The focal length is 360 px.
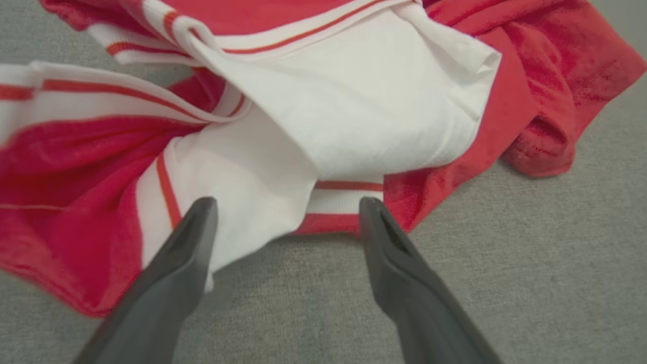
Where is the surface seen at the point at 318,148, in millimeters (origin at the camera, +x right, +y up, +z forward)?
(-2, 11, 118)

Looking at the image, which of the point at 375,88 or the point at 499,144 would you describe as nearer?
the point at 375,88

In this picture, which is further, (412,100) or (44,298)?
(412,100)

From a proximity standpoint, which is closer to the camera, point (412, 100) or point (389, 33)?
point (412, 100)

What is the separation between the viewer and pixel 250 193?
12.1 cm

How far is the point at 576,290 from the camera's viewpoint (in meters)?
0.187

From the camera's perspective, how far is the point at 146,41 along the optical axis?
0.374 feet

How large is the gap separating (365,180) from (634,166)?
20.9 cm

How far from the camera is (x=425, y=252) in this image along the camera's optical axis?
0.173 metres

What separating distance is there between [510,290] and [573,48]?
15.6 centimetres

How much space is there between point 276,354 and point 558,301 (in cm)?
13.9

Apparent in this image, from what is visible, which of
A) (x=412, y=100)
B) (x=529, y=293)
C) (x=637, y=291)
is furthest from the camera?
(x=637, y=291)

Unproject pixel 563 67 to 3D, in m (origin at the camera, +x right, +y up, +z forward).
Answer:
(0.143, 0.069, 0.230)

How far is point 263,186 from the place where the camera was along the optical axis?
12.2 cm

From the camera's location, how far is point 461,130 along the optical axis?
17.1cm

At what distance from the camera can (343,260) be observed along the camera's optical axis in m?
0.159

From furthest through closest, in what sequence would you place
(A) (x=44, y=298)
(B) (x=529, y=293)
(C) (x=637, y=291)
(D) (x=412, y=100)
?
(C) (x=637, y=291) → (B) (x=529, y=293) → (D) (x=412, y=100) → (A) (x=44, y=298)

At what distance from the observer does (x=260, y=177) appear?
0.123 metres

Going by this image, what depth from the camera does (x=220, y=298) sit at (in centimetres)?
13.7

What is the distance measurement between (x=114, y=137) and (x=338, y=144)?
77 mm

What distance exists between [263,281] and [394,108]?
0.089m

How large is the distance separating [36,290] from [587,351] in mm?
239

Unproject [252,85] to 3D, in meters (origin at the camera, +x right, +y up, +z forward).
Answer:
(-0.022, 0.030, 0.109)
